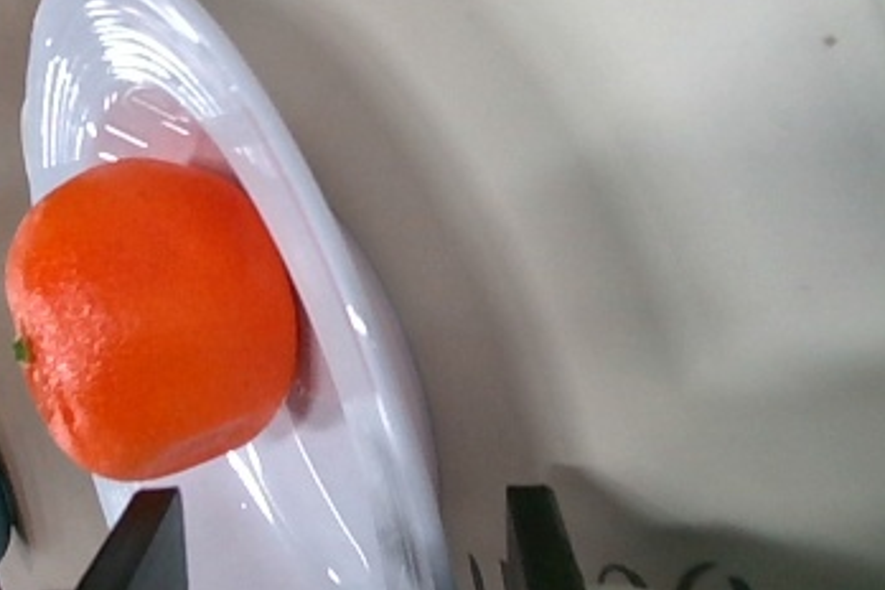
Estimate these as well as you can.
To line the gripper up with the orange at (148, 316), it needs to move 1.7 in left.
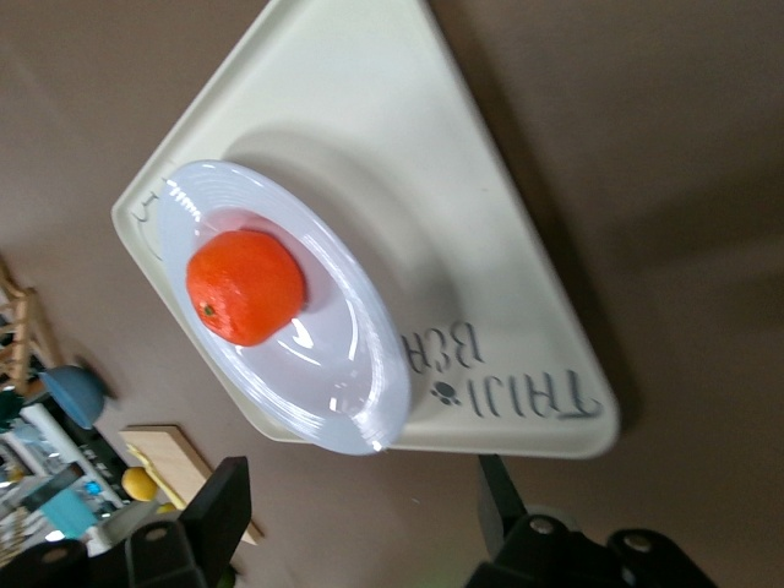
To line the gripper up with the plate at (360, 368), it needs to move 0.4 in left.
